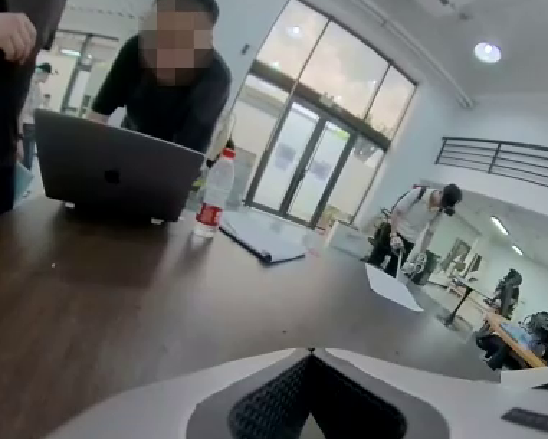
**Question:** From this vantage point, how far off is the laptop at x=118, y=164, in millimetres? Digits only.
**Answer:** 360

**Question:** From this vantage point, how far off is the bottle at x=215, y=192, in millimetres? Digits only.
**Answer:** 533

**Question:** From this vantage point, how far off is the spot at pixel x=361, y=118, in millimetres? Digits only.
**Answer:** 4178

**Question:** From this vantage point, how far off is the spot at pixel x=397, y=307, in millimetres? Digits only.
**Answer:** 572

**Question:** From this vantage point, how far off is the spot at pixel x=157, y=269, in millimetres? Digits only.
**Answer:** 365

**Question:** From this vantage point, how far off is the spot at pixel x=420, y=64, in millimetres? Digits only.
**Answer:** 3607

